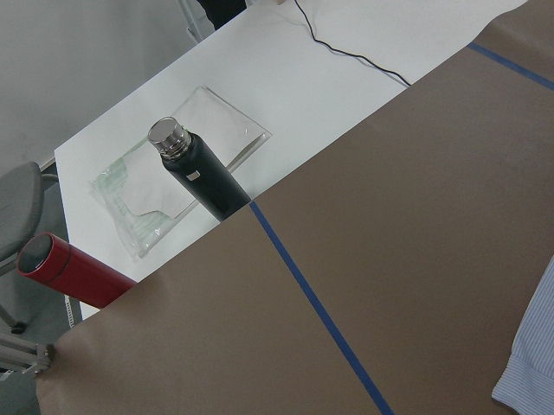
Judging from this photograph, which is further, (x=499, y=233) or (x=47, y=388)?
(x=47, y=388)

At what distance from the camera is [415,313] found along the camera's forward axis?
428 millimetres

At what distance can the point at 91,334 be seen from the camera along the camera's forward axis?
1.917 ft

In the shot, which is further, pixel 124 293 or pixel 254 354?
pixel 124 293

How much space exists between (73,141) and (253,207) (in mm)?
750

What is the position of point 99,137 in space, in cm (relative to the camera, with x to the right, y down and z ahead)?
(-46.4, -19.1, 105.4)

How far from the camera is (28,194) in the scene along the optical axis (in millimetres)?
1605

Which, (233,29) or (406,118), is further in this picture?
(233,29)

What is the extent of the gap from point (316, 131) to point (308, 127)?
2.3 centimetres

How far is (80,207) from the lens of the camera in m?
0.92

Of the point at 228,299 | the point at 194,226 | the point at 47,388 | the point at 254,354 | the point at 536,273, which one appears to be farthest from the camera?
the point at 194,226

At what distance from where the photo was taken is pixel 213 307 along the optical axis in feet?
1.74

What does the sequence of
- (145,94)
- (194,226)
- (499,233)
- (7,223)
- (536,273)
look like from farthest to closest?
1. (7,223)
2. (145,94)
3. (194,226)
4. (499,233)
5. (536,273)

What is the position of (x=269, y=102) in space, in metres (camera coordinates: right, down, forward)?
(-0.017, -0.232, 0.870)

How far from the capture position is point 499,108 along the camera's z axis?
0.52m

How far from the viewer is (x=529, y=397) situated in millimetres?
348

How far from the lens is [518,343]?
0.38 meters

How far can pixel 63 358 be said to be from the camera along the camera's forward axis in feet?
1.90

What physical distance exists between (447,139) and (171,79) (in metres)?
0.79

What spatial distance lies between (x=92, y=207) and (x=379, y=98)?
2.160 ft

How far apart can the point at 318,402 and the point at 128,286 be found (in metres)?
0.36

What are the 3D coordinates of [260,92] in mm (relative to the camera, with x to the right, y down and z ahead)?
(-37, -261, 897)

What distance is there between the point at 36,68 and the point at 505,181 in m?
2.27
